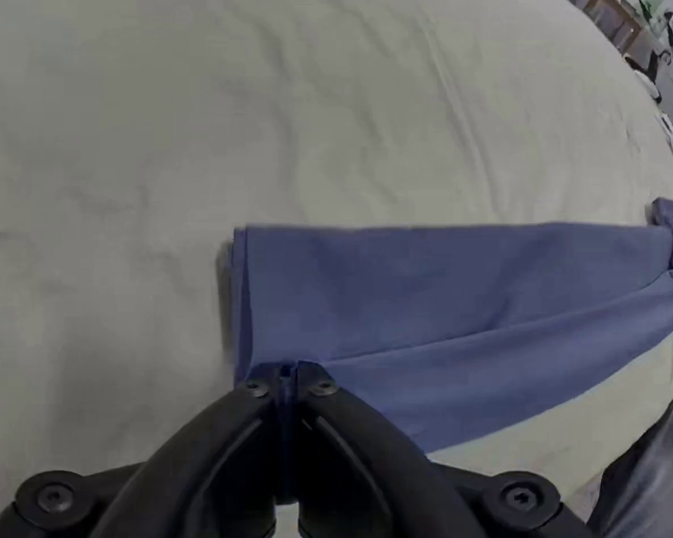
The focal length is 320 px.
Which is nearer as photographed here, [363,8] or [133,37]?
[133,37]

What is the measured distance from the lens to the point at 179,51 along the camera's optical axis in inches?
6.61

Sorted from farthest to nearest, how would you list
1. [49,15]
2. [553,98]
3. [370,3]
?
[553,98]
[370,3]
[49,15]

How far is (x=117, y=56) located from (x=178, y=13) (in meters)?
0.068

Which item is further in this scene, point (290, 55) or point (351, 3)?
point (351, 3)

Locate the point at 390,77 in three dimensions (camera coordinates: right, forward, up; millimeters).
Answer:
(46, 217, 143)

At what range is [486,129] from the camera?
0.234m

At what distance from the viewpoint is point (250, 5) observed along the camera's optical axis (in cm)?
20.1

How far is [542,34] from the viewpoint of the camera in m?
0.392

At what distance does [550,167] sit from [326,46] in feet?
0.738

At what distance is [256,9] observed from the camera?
7.92 inches

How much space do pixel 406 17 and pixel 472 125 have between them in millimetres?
146

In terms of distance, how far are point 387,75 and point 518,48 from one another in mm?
269

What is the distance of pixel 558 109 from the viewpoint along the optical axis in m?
0.296

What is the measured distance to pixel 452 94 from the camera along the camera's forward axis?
0.235 meters

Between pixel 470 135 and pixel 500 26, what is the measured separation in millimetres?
283

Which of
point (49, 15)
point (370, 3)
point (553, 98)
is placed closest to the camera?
point (49, 15)

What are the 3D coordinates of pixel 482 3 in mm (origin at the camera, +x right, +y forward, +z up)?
(245, 352, 385)

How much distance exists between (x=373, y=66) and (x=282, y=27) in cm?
7.9

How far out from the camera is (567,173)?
25.9cm

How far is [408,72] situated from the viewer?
0.226 meters

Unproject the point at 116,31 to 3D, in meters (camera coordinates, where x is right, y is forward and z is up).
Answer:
(-0.158, 0.155, 0.174)

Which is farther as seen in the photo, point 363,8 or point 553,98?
point 553,98
